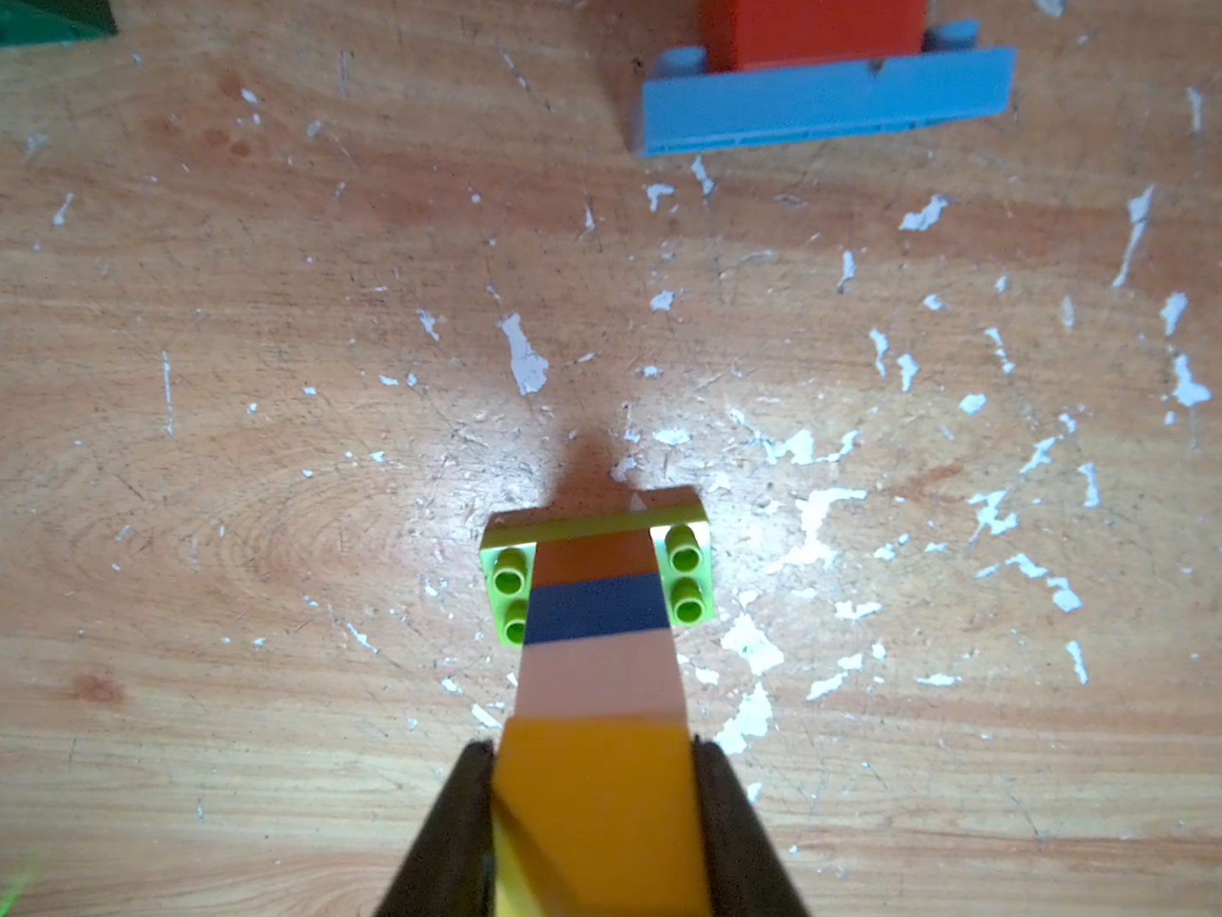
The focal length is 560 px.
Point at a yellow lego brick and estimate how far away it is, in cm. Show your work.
Location: (591, 778)
Edge pixels: (501, 813), (698, 819)
Apparent span = sqrt((698 - 501)**2 + (819 - 813)**2) = 197 px
Actual span ~ 2.6 cm
Distance from the camera = focal length * actual span / apparent span = 560 * 2.6 / 197 = 7.4 cm
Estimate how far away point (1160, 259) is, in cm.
13.8
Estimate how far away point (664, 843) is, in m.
0.068
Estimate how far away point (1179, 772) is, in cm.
20.3
